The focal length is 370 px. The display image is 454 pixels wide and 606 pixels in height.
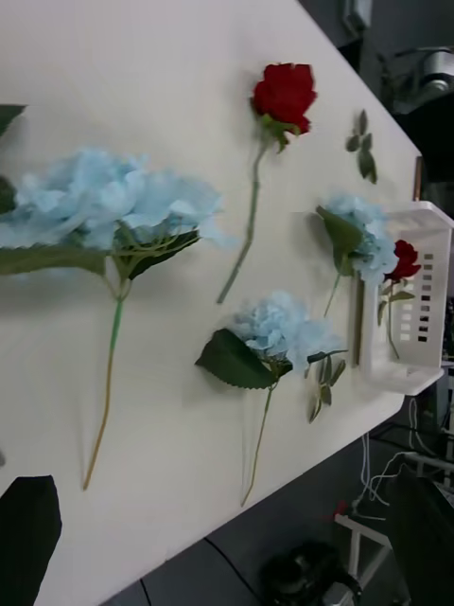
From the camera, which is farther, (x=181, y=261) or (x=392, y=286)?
(x=392, y=286)

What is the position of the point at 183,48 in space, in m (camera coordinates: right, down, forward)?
(-0.042, -0.263, 0.379)

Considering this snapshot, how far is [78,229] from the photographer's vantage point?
0.215 m

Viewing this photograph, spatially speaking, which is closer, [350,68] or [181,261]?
[181,261]

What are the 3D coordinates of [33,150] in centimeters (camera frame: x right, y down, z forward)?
(-14.5, -11.6, 27.8)

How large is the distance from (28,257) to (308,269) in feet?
1.529

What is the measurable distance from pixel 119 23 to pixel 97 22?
0.075 feet

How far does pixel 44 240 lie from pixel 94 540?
0.287 metres

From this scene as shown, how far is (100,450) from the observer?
339mm

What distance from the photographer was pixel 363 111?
0.690 meters

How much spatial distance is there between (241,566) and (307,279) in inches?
70.56

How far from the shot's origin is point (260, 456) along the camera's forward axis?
1.751 feet

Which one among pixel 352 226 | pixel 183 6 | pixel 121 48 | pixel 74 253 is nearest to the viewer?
pixel 74 253

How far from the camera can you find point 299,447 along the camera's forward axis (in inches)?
24.39

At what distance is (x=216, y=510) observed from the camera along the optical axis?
0.467m

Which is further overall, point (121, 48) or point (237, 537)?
point (237, 537)

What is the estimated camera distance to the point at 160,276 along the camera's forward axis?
376mm

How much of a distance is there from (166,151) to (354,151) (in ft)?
1.500

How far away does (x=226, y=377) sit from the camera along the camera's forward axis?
414 millimetres

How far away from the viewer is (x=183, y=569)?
5.131 feet

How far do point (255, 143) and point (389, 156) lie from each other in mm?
511

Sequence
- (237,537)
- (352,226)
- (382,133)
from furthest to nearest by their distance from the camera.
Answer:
1. (237,537)
2. (382,133)
3. (352,226)

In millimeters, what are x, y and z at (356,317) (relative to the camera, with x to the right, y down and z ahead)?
(267, 30, 756)
